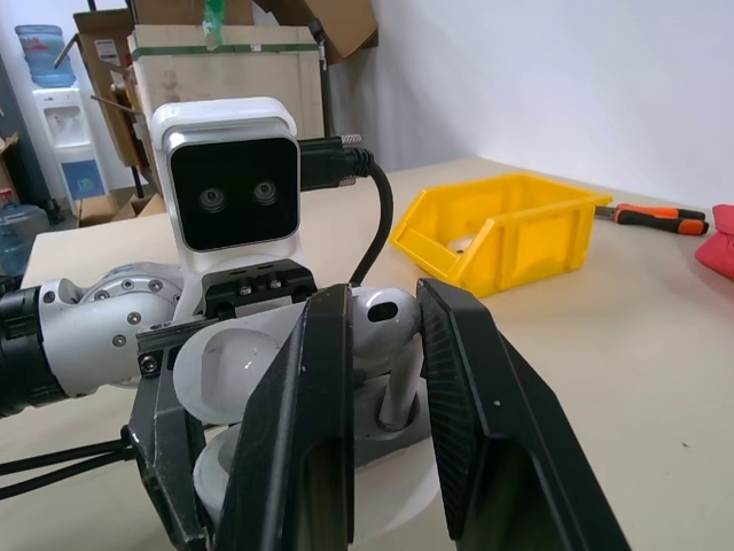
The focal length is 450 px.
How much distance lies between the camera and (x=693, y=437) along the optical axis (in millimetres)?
239

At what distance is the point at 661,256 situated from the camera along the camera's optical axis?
447 mm

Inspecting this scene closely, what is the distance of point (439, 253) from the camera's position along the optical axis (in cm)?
39.9

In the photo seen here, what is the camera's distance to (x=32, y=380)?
0.653ft

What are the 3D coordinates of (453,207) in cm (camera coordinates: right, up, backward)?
(9.8, 7.6, -48.8)

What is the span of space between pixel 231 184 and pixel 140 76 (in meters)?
0.905

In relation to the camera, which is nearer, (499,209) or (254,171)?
(254,171)

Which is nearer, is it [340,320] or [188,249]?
[340,320]

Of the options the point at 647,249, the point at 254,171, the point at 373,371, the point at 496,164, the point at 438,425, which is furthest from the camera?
the point at 496,164

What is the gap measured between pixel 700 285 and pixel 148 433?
1.449 ft

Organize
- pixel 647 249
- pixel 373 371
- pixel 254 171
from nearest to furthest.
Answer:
pixel 373 371, pixel 254 171, pixel 647 249

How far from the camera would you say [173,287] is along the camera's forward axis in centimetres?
21.8

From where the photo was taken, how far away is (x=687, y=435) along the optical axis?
0.790 feet

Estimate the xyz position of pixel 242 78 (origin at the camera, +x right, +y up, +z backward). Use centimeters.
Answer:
(-24.9, 41.5, -93.5)

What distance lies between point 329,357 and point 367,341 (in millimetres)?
23

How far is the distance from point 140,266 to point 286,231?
0.330ft

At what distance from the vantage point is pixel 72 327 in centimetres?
20.3

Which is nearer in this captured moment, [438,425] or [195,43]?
[438,425]

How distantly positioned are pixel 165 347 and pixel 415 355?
0.085 metres

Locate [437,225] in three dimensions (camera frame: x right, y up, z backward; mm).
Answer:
(80, 56, -483)

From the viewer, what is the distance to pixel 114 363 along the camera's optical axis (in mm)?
209

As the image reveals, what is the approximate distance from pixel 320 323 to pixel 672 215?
0.574 metres

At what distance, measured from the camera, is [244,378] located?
0.102 metres
